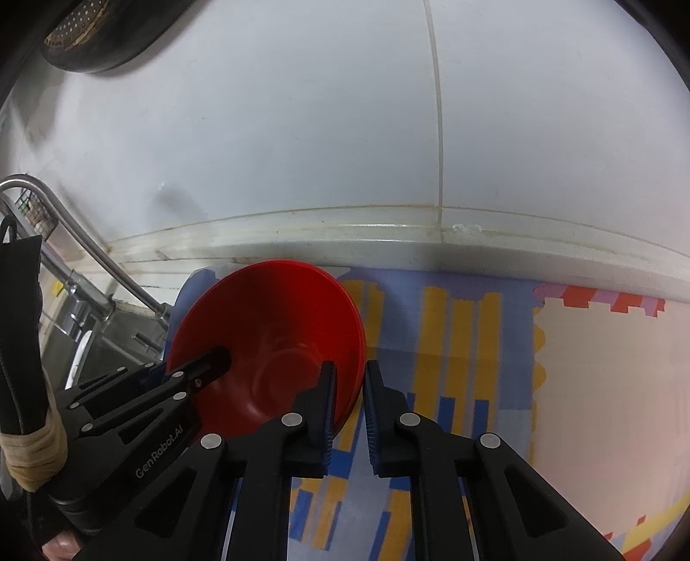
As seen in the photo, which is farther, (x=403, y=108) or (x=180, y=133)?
(x=180, y=133)

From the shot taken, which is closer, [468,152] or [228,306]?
[468,152]

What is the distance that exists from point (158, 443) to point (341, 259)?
16.9 cm

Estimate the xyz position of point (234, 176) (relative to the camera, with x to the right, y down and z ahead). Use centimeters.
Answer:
(-8.4, -8.8, 16.8)

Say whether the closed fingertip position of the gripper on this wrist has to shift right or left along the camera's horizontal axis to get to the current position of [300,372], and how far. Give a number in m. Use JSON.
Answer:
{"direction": "left", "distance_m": 0.032}

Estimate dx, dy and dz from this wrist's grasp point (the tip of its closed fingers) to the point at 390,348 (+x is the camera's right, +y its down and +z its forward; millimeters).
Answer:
(26, -2, 41)

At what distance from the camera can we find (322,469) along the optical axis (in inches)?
2.48

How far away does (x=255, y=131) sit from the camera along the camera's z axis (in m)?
0.135

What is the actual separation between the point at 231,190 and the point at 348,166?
9.6 cm

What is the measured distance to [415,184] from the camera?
0.150 meters

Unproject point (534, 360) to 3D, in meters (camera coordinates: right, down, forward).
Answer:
(0.122, 0.042, 0.141)

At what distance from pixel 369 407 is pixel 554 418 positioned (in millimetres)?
134

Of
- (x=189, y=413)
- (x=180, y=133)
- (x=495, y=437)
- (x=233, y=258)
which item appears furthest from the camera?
(x=233, y=258)

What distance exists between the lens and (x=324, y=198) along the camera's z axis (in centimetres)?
17.5

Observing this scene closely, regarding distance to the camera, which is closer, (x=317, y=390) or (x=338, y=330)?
(x=317, y=390)

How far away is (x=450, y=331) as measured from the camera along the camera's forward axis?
166mm

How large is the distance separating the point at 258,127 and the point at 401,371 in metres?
0.178

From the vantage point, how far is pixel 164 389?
0.305 ft

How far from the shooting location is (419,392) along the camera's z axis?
0.501 feet

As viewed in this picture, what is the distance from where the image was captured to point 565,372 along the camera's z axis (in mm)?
129

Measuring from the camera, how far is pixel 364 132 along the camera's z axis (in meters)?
0.127

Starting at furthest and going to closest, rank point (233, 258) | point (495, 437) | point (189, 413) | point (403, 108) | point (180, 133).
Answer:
point (233, 258), point (180, 133), point (403, 108), point (189, 413), point (495, 437)

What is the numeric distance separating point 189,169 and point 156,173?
4.4 centimetres

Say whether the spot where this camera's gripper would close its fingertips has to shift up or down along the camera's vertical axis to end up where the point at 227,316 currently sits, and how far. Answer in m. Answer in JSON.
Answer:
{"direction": "up", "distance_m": 0.023}

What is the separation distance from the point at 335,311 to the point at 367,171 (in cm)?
8.7

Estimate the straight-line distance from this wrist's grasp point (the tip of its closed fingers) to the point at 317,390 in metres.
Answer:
0.039

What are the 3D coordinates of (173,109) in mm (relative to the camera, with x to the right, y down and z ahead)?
(-121, -129, 118)
